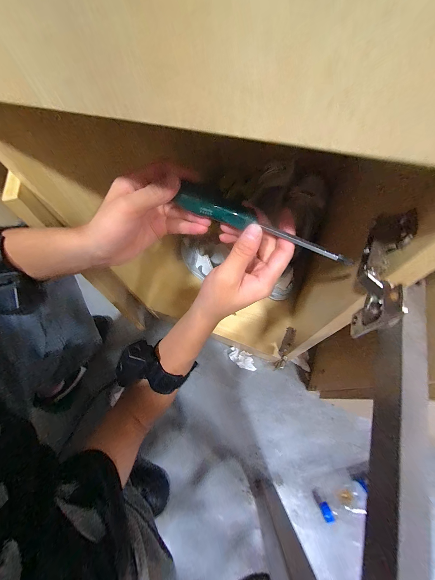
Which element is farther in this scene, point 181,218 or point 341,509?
point 341,509

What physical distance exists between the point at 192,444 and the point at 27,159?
0.626m

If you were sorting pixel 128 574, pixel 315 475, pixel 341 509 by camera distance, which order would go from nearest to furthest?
pixel 128 574 < pixel 341 509 < pixel 315 475

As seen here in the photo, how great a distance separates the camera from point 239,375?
0.596 m

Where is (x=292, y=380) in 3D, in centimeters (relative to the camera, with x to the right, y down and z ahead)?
(20.9, 25.1, 58.3)

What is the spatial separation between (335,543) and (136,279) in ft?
2.256

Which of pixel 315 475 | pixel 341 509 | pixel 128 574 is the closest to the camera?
pixel 128 574

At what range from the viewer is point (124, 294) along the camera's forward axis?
510 mm

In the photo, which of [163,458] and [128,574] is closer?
[128,574]

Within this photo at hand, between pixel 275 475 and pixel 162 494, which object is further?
pixel 275 475

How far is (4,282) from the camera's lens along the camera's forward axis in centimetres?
23.5

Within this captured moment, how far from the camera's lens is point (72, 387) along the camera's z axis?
0.556m

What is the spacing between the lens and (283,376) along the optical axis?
0.592 meters

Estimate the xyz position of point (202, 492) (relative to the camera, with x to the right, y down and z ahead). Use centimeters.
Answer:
(-3.6, 47.3, 49.1)

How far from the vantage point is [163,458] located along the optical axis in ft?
1.662

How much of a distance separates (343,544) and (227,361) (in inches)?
16.17

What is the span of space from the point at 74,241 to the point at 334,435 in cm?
67.0

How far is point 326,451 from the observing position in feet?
1.658

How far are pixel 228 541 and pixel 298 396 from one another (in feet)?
1.103

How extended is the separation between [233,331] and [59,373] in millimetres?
430

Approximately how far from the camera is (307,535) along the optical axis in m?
0.440

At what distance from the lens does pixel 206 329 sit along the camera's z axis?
0.257 m

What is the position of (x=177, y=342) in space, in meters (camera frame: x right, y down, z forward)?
(-0.054, 0.071, 0.282)
